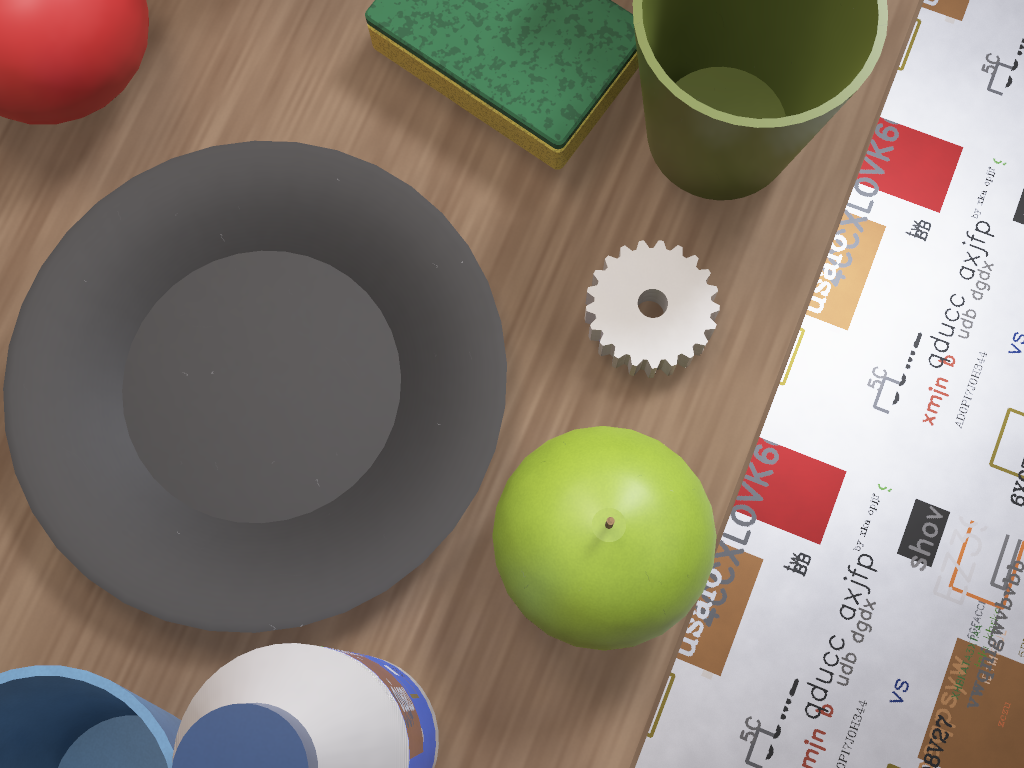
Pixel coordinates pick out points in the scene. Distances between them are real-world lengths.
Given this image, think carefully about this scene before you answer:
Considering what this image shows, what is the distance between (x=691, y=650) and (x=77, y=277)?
0.836m

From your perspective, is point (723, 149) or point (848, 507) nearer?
point (723, 149)

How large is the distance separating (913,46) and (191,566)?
3.577ft

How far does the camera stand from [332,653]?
0.347 meters

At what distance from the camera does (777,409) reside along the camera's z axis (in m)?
1.259

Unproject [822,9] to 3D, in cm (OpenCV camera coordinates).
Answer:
(10.8, -13.0, 46.0)

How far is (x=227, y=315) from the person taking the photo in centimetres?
50.0

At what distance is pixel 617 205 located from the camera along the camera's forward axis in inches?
20.13

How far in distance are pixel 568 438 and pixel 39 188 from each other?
237 millimetres

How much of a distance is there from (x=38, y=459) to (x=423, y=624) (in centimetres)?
15.1

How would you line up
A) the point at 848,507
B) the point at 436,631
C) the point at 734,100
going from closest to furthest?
the point at 436,631
the point at 734,100
the point at 848,507

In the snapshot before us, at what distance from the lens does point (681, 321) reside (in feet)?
1.589

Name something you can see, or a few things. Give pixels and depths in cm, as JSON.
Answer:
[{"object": "gear", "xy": [661, 287], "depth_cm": 48.7}, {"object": "sponge", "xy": [515, 62], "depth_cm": 49.6}]

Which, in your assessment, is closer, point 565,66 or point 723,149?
point 723,149

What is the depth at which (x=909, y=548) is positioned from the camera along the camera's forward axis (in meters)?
1.227

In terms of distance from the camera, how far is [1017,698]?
3.922ft

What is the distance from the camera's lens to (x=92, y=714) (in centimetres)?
45.4

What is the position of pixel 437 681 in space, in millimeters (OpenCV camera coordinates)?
(-27, 106, 472)
